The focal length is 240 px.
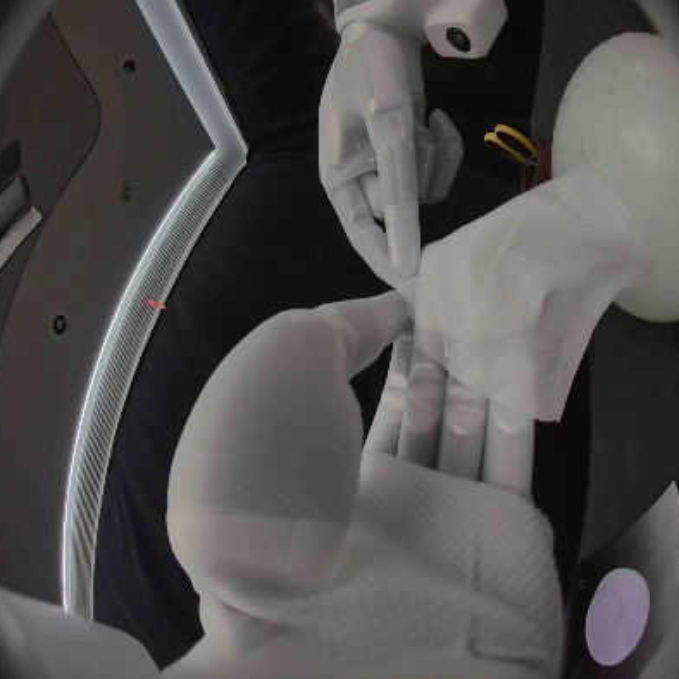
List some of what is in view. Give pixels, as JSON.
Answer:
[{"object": "mask", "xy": [517, 300]}]

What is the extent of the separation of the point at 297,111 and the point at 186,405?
1.270 meters

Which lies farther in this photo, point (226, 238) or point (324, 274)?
point (226, 238)

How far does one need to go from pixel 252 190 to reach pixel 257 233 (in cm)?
31.9

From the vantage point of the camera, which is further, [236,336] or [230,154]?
[230,154]

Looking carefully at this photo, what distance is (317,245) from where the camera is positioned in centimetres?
87.6

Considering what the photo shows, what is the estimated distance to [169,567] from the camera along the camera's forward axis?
667mm

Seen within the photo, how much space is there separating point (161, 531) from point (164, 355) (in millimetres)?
668

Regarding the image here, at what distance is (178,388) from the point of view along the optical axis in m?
0.900

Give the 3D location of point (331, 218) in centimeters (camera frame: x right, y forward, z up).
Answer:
(-3.3, 89.6, 39.1)

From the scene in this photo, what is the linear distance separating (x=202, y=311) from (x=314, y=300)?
22.82 inches

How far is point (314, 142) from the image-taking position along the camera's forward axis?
1.071m

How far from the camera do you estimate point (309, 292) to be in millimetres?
824

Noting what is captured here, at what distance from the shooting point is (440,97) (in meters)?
0.705

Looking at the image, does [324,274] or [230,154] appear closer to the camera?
[324,274]

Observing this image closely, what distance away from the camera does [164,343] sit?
1016 mm

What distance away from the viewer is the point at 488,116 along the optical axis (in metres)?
0.648

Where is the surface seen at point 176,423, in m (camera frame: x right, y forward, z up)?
(-0.705, 0.849, -0.284)
